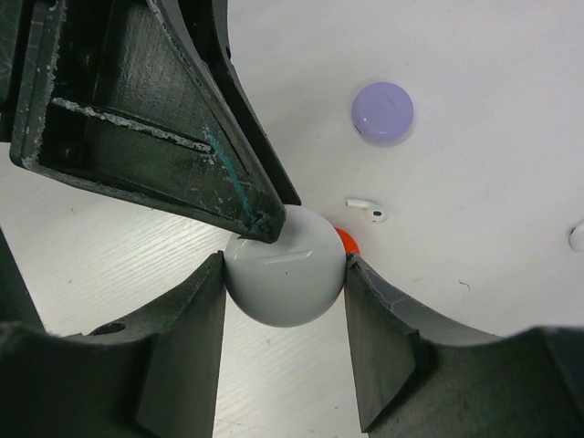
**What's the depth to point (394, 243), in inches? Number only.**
11.1

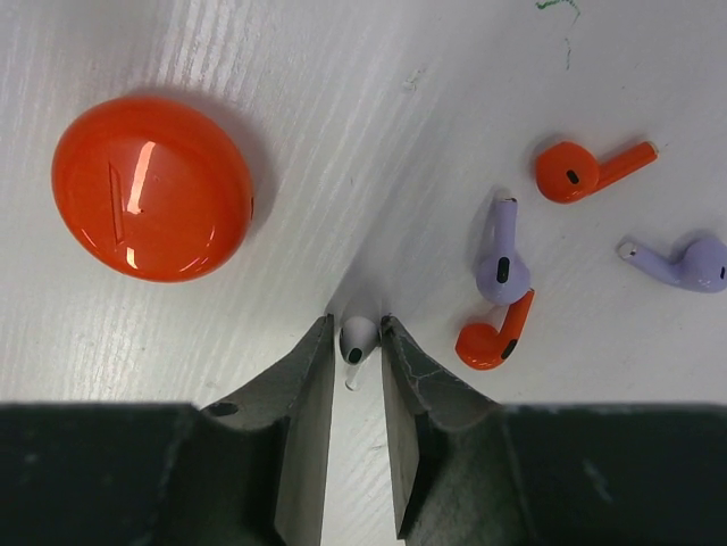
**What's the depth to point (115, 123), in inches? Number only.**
4.0

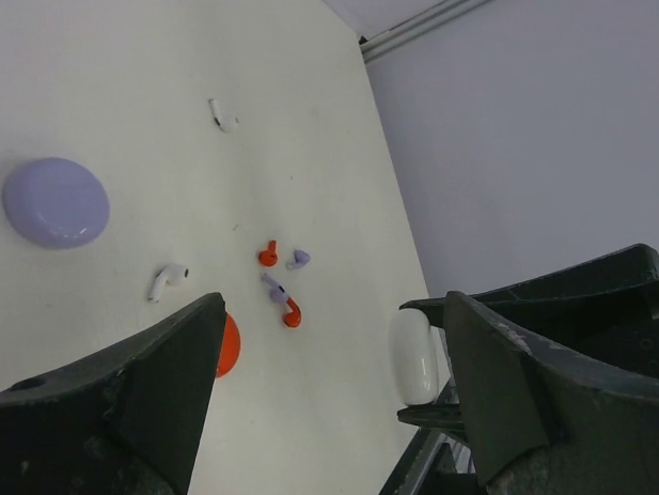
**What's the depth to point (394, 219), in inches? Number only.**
29.2

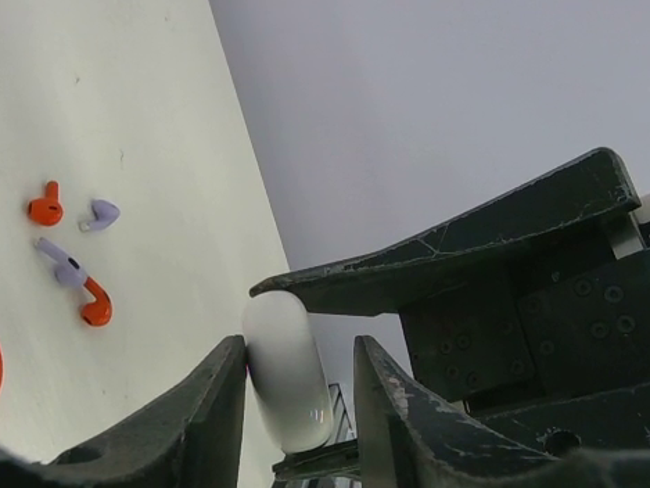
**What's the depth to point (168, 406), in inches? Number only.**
3.6

